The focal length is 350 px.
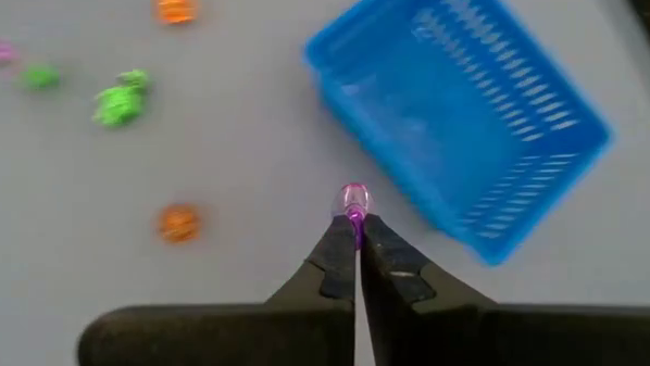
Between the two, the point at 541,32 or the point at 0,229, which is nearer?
the point at 0,229

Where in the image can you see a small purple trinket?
(353, 200)

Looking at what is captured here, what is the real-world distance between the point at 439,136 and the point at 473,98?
0.039m

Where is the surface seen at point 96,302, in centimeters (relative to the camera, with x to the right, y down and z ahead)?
(-13.5, 7.0, 20.5)

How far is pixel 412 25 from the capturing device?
0.804 feet

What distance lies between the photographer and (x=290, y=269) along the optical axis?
0.225 meters

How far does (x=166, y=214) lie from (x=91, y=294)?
63 millimetres

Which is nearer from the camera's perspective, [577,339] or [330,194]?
[577,339]

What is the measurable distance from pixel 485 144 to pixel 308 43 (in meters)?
0.152

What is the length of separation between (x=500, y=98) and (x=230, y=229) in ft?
0.664

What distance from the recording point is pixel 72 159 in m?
0.213

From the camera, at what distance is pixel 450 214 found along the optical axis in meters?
0.186

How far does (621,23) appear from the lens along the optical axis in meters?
0.292

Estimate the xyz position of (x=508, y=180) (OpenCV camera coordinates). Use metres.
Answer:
(0.126, -0.002, 0.242)

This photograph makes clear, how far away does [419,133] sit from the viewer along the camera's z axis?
249mm

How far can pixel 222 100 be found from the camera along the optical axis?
23.3cm

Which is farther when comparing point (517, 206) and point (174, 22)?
point (174, 22)

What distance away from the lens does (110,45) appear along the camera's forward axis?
8.91 inches
